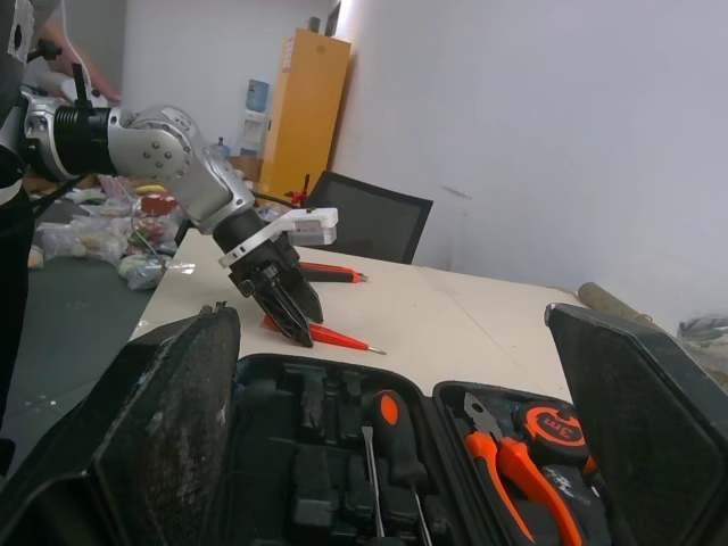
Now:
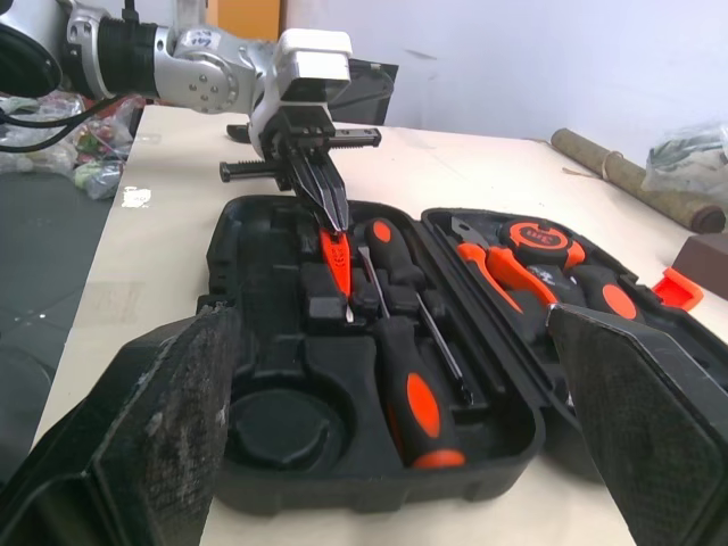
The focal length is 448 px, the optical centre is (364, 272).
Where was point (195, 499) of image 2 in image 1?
on the gripper
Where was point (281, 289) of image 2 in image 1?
[272, 474]
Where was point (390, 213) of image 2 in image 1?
[401, 385]
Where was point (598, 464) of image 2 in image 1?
on the gripper
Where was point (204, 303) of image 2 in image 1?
hidden
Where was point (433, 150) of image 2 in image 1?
[458, 297]
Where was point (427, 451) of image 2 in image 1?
out of view
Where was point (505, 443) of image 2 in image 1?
out of view
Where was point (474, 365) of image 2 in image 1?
out of view
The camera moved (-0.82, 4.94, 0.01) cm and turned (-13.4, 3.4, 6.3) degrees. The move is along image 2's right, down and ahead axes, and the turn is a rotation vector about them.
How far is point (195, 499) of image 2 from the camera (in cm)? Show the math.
In image 1: it moves with the camera, so can't triangulate
Estimated depth ≈ 6.9 cm
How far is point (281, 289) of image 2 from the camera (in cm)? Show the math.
In image 1: (272, 474)
Lens distortion: small
Without the rotation = (272, 474) rotated by (13.4, -3.4, -6.3) degrees = (268, 369)
Disparity in y = 369 − 289 = 80 px
Pixels from centre = 369 − 272 = 97 px
Depth = (focal length × move down − pixels from centre × move ahead) ÷ disparity = (448 × 4.94 − 97 × 0.01) ÷ 80 = (2213.12 − 0.97) ÷ 80 = 2212.15 ÷ 80 = 27.7 cm
